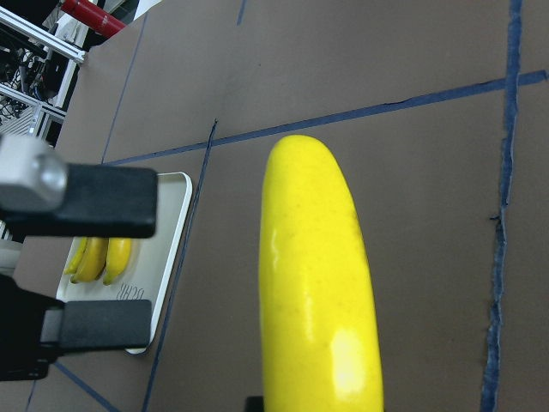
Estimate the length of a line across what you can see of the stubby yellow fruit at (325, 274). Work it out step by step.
Real size ~ 3.3 cm
Edges: (260, 277), (369, 272)
Apparent size = sqrt((369 - 260)**2 + (277 - 272)**2) = 109 px
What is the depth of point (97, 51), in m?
1.17
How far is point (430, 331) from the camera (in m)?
0.30
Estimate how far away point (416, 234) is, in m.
0.33
